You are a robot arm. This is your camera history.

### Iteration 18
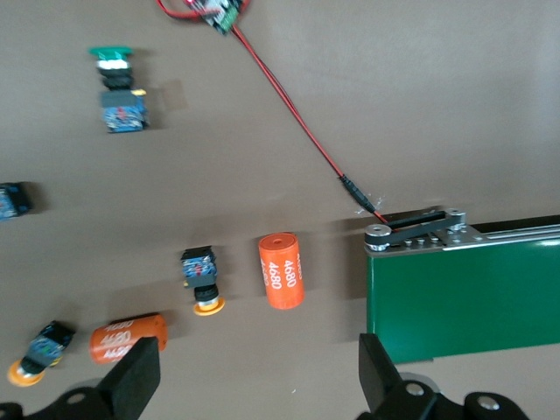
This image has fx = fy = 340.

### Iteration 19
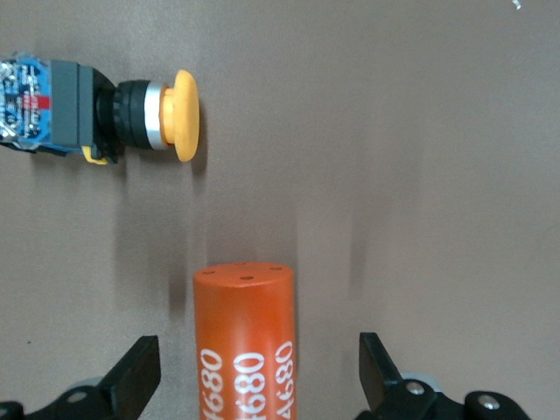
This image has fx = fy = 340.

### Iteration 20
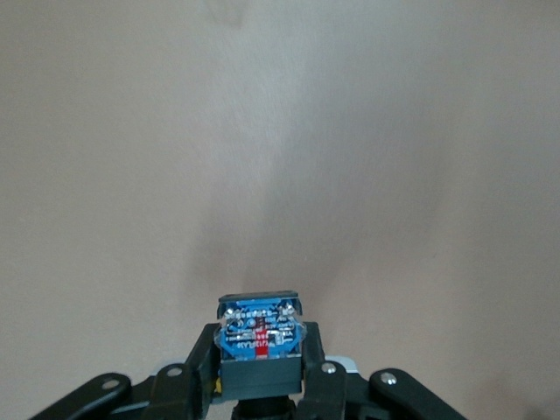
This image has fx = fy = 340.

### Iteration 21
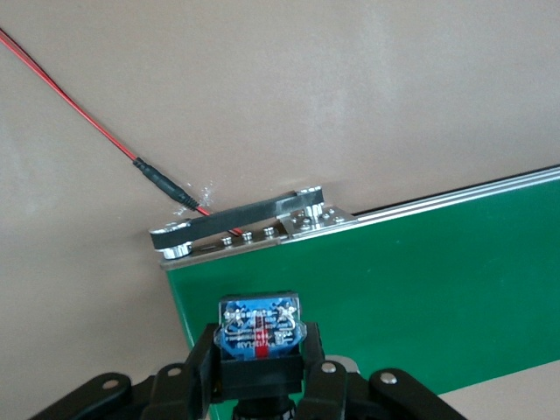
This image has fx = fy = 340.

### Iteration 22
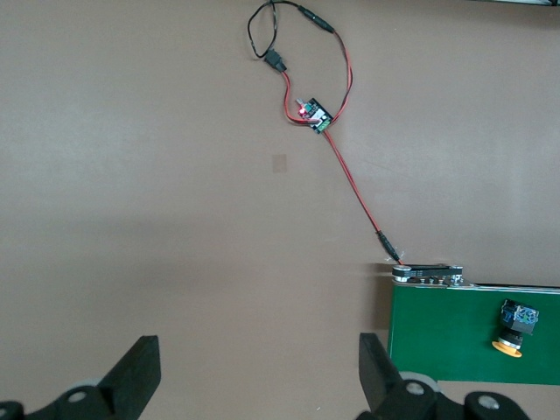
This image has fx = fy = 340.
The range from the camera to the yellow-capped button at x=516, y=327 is 51.3 centimetres.
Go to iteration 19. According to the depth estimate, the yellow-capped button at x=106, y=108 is 13.8 centimetres from the camera.
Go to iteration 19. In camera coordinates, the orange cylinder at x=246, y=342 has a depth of 13.9 centimetres.
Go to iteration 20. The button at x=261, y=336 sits 12.9 centimetres from the camera.
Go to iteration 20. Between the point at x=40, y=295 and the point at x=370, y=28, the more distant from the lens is the point at x=370, y=28.
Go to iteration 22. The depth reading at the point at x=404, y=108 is 55.5 centimetres.
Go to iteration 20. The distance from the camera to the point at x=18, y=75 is 20.3 centimetres.
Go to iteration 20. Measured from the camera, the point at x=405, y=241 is 21.0 centimetres away.
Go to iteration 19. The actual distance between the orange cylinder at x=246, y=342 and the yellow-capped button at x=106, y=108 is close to 11.2 centimetres.
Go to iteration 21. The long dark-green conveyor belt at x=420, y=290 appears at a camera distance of 24.4 centimetres.
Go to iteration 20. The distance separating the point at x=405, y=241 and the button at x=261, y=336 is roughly 12.1 centimetres.
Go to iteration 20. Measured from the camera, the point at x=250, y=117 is 21.2 centimetres away.
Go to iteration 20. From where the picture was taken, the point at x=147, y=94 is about 20.8 centimetres away.
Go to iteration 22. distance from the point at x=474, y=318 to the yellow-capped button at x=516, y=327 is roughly 6.2 centimetres
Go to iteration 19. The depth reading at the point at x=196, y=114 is 15.1 centimetres.
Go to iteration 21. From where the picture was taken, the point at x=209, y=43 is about 25.9 centimetres away.
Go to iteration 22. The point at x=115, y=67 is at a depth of 54.0 centimetres.
